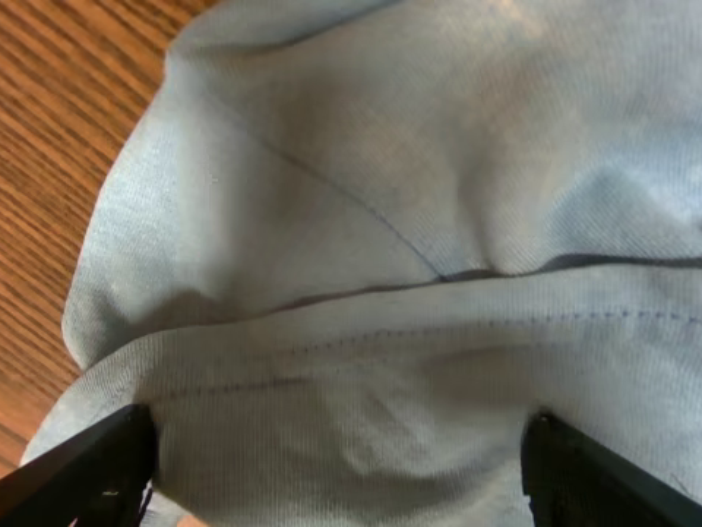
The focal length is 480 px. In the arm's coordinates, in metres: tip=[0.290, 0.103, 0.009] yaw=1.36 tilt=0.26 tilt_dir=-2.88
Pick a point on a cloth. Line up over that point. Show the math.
Cloth: at (449, 221)
Where the gripper would land: (341, 415)
Error right in the image ~ 0.021 m
Error up in the image ~ 0.041 m
Image right, in the arm's axes = (cos(yaw), sin(yaw)) = (cos(1.36), sin(1.36)) = (0.209, 0.978)
Image up, in the arm's axes = (-sin(yaw), cos(yaw)) = (-0.978, 0.209)
Move = error right * image right + error up * image up = 0.021 * (0.209, 0.978) + 0.041 * (-0.978, 0.209) = (-0.036, 0.029) m
Target = tip + move = (0.290, 0.103) + (-0.036, 0.029) = (0.254, 0.132) m
Length of the move = sqrt((-0.036)**2 + 0.029**2) = 0.046 m
Lined up before moving (within 0.02 m)? 0.046 >= 0.02, so no
